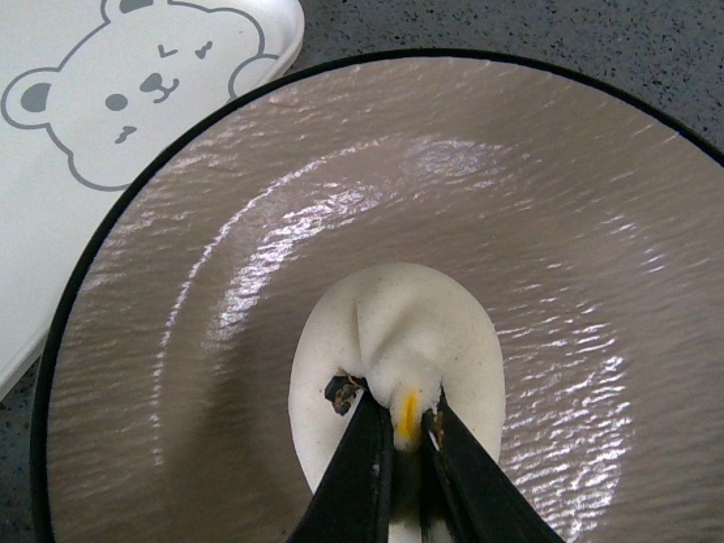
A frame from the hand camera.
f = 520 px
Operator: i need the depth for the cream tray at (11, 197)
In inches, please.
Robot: ~8.5 inches.
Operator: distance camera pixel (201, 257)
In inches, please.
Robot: ~6.3 inches.
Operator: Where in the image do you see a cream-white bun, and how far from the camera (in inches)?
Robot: (393, 340), 3.5 inches
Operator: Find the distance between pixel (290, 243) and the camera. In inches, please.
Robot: ~6.7 inches.
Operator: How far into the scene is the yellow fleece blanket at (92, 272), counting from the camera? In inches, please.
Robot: I don't see the yellow fleece blanket anywhere in the frame.
